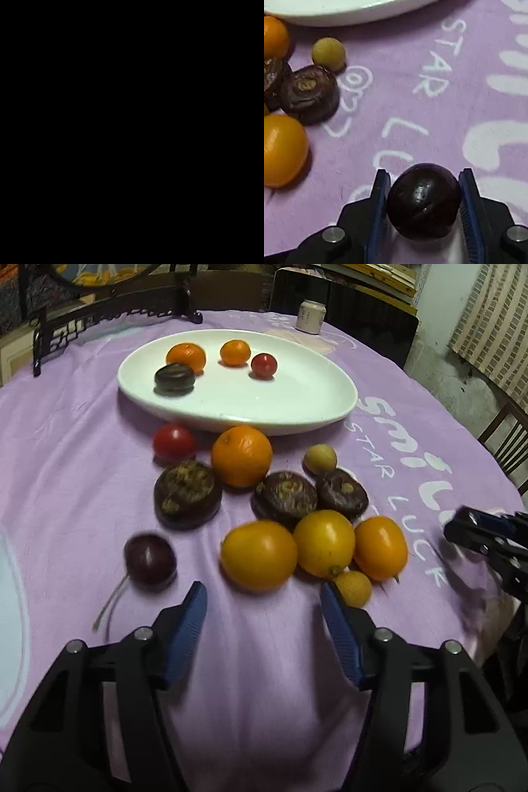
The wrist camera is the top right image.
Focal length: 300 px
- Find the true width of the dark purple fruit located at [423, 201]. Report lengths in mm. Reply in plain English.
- The width across the dark purple fruit located at [423, 201] works out to 27 mm.
